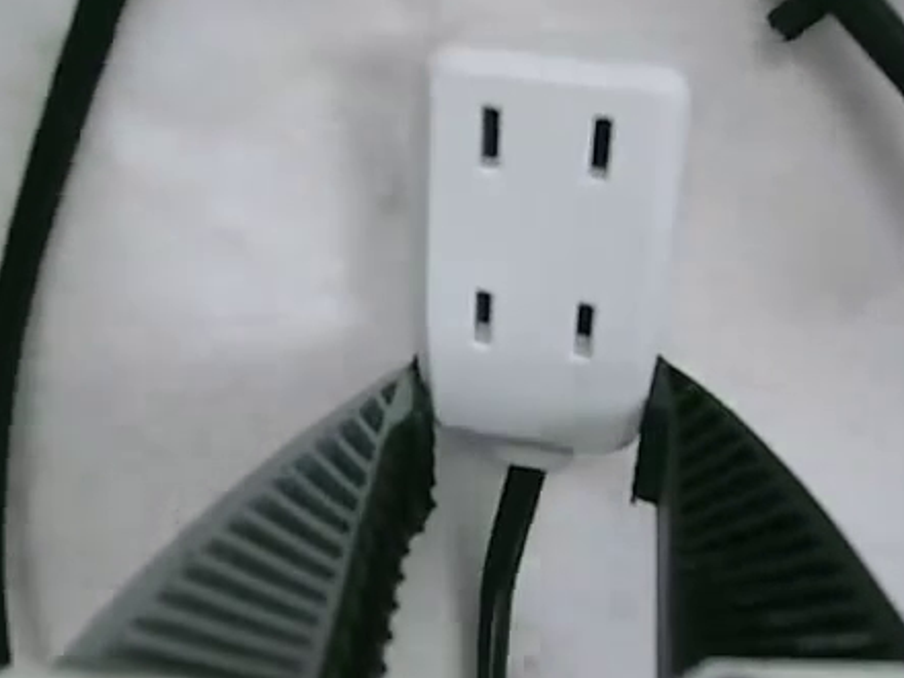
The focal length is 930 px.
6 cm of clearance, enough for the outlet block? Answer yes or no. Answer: Yes
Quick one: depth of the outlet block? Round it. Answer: I'd estimate 10 cm.
